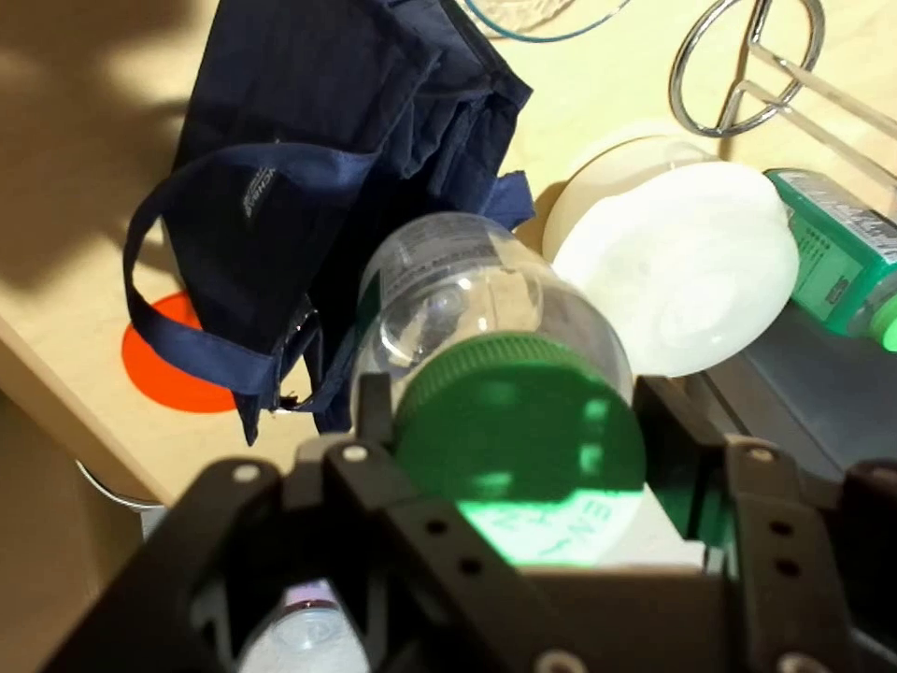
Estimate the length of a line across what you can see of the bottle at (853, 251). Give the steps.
Real size ≈ 10.6 cm
Edge pixels: (810, 313), (880, 214)
Size in pixels = √((880 − 810)² + (313 − 214)²) = 121 px
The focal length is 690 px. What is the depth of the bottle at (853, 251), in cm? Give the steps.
Distance = focal length × real size / size in pixels = 690 × 10.6 / 121 = 60.4 cm
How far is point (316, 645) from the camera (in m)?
0.896
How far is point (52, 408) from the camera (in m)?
0.699
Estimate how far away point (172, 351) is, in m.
0.346
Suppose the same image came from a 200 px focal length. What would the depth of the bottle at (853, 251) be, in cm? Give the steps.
Distance = focal length × real size / size in pixels = 200 × 10.6 / 121 = 17.5 cm
